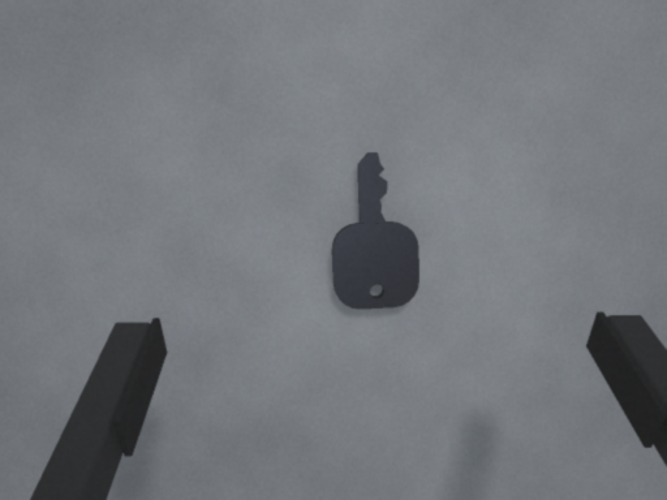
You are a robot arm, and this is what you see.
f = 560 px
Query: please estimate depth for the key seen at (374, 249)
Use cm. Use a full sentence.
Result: Measured from the camera, the key seen at (374, 249) is 15.4 cm away.
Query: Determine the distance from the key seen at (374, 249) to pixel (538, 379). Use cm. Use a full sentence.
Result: In the real scene, the key seen at (374, 249) and pixel (538, 379) are separated by 6.5 cm, point to point.
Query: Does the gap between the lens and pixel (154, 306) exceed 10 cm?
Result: Yes.
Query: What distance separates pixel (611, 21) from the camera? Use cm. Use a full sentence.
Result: From the viewpoint of this photo, pixel (611, 21) is 15.4 cm away.
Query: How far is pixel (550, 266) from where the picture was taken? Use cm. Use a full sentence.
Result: The estimated depth of pixel (550, 266) from the camera is 16.3 cm.
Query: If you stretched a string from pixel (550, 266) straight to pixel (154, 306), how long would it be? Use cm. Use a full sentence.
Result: The distance separating pixel (550, 266) and pixel (154, 306) is roughly 11.4 cm.
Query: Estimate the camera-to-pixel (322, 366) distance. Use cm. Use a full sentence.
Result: In this image, the depth of pixel (322, 366) is roughly 16.2 cm.
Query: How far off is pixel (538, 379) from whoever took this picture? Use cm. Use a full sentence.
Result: From the viewpoint of this photo, pixel (538, 379) is 16.8 cm away.
